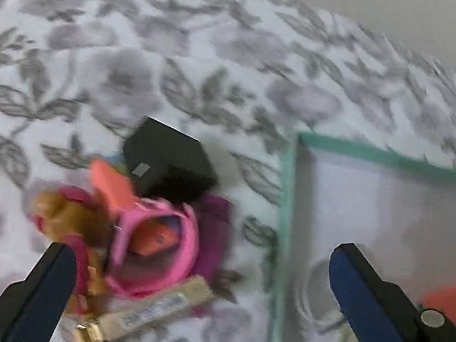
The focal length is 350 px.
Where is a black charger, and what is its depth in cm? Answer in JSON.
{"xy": [169, 166], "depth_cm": 19.0}
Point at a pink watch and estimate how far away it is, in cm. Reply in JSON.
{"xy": [155, 245], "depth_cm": 19.9}
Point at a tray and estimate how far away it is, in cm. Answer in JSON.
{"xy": [285, 217], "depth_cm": 21.7}
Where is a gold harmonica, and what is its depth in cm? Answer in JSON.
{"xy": [146, 316], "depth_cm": 17.2}
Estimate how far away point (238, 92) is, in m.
0.290
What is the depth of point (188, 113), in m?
0.274
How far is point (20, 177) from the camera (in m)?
0.226
